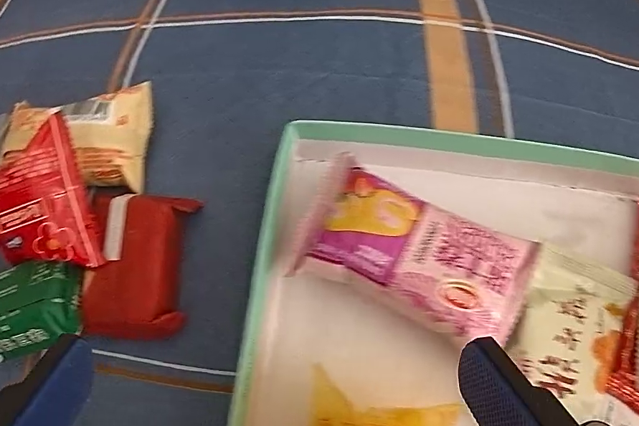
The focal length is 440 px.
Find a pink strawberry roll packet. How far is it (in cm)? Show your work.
Location: (445, 271)
Endpoints: (394, 307), (435, 205)
Apparent size = sqrt((435 - 394)**2 + (307 - 205)**2) = 110 px
True size ~ 4.4 cm
Depth = focal length * true size / apparent size = 440 * 4.4 / 110 = 17.6 cm
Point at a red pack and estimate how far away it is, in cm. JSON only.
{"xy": [39, 216], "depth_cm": 18.2}
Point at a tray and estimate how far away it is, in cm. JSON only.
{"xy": [565, 196], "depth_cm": 20.2}
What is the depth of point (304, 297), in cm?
19.7
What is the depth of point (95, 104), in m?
0.224
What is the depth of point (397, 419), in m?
0.138
